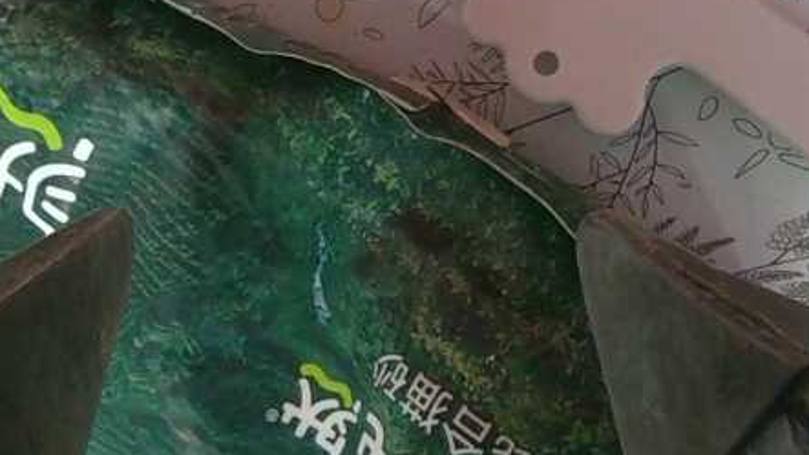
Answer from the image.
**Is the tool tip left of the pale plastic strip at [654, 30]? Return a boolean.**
True

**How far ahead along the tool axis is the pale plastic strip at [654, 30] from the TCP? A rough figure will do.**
0.04 m.

